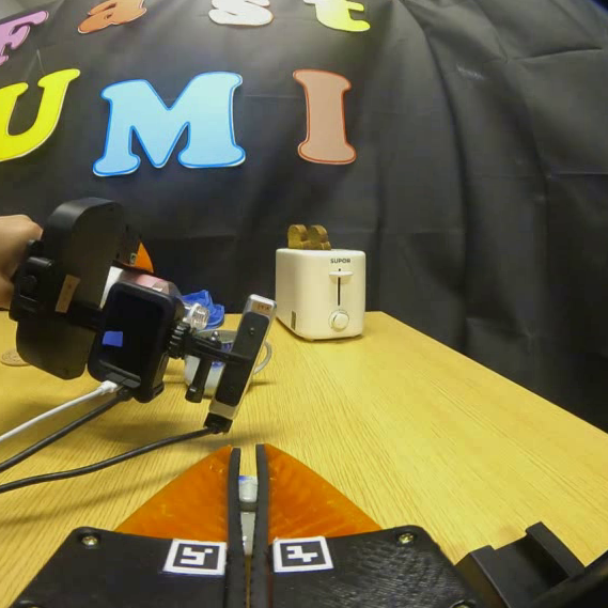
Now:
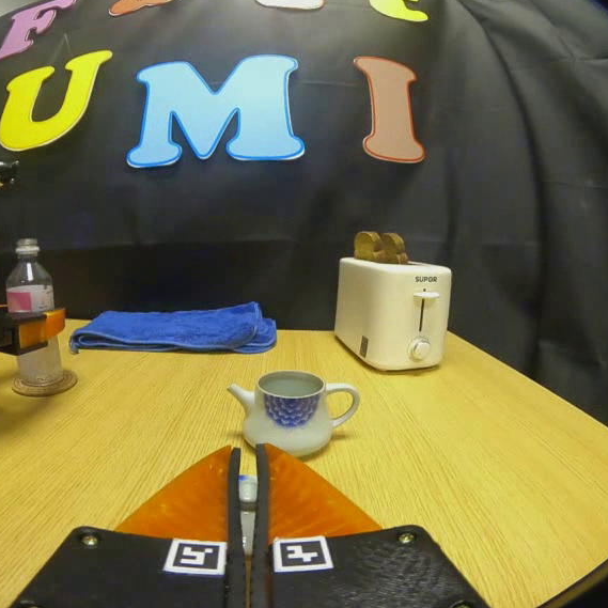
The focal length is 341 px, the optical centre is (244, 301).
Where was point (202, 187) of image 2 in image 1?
[157, 192]
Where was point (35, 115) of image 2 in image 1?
[11, 129]
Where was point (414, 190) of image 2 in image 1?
[345, 188]
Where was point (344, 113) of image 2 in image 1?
[283, 122]
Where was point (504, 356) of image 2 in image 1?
[437, 332]
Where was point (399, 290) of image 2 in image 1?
[317, 270]
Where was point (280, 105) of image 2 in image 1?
[225, 118]
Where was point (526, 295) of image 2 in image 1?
[454, 277]
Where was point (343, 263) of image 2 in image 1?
[279, 252]
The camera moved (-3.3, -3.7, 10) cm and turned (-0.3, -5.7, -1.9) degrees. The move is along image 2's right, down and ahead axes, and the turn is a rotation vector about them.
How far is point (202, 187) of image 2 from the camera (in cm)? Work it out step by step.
In image 1: (157, 192)
Lens distortion: too large to triangulate
Estimated depth: about 62.4 cm
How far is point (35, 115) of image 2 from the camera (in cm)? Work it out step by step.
In image 1: (11, 129)
Lens distortion: too large to triangulate
Estimated depth: about 57.1 cm
